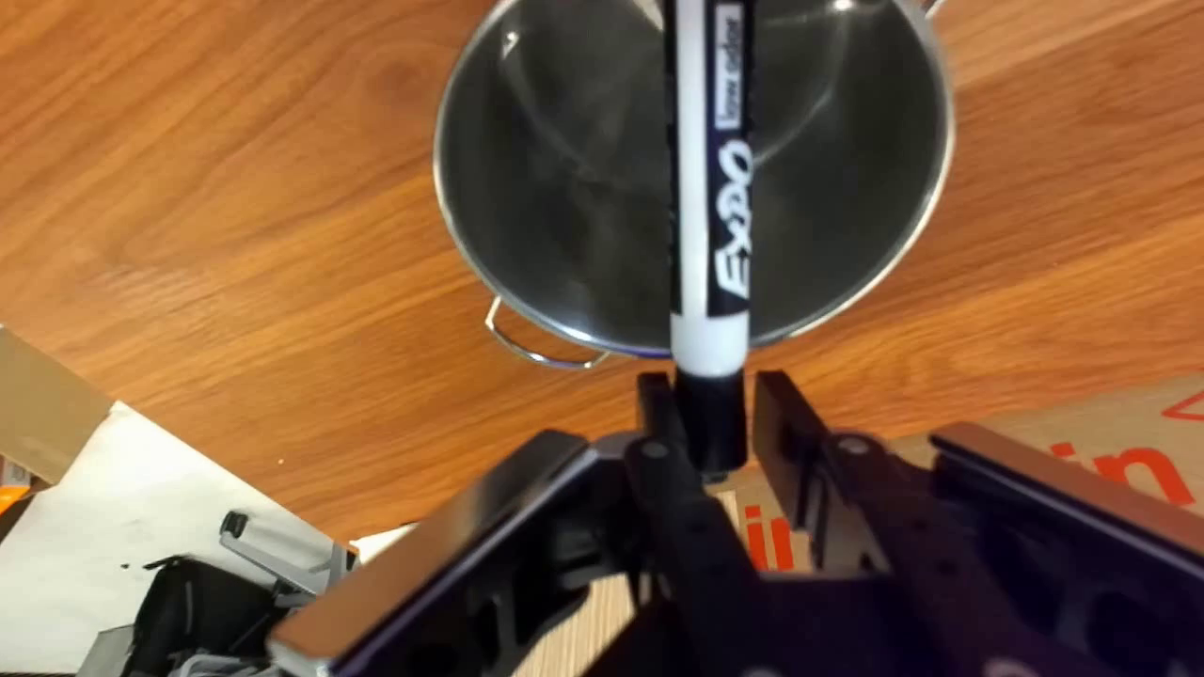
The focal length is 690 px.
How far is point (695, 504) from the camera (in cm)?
10.2
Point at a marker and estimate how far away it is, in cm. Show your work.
Position in the image: (713, 226)
Edges: (673, 241), (751, 240)
Size in pixels = sqrt((751 - 673)^2 + (241 - 240)^2) = 78 px
Actual size ≈ 1.5 cm
Distance from the camera = focal length * actual size / size in pixels = 690 * 1.5 / 78 = 13.3 cm
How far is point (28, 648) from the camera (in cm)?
253.5
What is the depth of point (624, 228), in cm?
18.5
